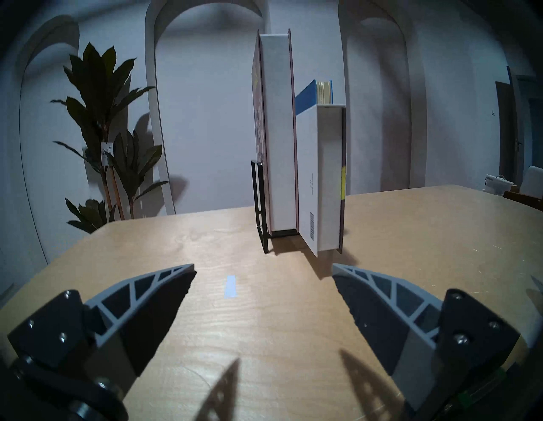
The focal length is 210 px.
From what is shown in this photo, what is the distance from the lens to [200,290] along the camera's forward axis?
0.254 metres

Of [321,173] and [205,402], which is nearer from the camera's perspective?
[205,402]

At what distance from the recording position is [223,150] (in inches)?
58.34

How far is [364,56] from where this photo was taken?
1481mm

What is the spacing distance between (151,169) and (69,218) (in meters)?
0.869

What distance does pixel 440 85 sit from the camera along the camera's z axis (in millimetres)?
1443

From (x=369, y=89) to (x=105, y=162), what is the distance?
6.350 ft

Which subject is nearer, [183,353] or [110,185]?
[183,353]

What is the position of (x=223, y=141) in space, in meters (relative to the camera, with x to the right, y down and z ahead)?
(-0.307, -0.489, 1.466)

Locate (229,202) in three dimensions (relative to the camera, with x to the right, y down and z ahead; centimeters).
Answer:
(-28.7, -5.1, 157.7)

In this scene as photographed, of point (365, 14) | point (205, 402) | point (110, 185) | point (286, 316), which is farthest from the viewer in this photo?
point (365, 14)

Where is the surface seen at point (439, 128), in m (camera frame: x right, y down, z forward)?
(1.497, -0.693, 1.533)

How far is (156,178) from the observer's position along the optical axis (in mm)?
1272

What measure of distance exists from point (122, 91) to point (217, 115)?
626 mm

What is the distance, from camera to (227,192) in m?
1.558

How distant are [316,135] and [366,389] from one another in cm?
21.3

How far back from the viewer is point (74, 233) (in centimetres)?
139.2

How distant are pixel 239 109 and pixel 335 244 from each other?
4.719 feet

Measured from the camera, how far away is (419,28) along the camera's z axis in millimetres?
1298

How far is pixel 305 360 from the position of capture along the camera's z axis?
5.98 inches

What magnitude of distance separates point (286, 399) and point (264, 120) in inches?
10.93

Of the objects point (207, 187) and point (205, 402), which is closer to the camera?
point (205, 402)

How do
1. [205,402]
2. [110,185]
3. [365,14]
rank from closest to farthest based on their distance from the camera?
[205,402] → [110,185] → [365,14]
